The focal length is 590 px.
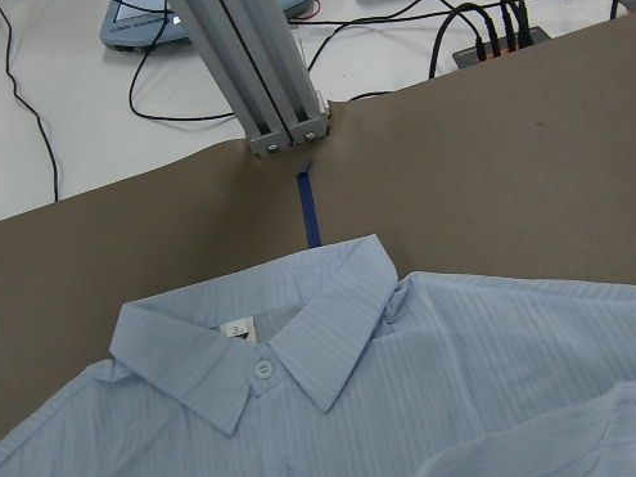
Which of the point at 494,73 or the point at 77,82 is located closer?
the point at 494,73

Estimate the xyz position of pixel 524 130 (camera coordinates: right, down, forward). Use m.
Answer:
(0.154, -0.081, 0.438)

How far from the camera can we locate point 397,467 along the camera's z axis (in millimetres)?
348

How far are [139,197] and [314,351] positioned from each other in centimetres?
22.3

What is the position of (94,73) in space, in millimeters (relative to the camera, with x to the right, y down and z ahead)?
(-302, -223, 810)

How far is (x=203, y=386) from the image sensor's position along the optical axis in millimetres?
409

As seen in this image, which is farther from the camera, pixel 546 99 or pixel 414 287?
pixel 546 99

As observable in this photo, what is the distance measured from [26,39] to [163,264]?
621 millimetres

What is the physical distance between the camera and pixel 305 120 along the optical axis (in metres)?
0.472

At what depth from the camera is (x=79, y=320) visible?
1.542ft

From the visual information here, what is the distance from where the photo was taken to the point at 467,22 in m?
0.649

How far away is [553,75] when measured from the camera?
0.456 m

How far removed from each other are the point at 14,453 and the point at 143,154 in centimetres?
37.3

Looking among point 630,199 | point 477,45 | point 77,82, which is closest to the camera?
point 630,199

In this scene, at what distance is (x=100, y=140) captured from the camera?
0.736 metres

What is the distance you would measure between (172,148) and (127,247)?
0.754ft

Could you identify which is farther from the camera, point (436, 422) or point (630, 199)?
point (630, 199)

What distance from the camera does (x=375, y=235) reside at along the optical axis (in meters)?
0.425

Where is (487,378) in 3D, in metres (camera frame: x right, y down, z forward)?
(0.103, 0.085, 0.358)

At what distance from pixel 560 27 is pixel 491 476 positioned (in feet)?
1.670

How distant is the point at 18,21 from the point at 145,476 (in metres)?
0.819

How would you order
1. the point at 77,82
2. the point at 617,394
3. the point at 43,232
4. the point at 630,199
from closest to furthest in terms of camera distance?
the point at 617,394 < the point at 630,199 < the point at 43,232 < the point at 77,82

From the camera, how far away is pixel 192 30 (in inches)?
15.26
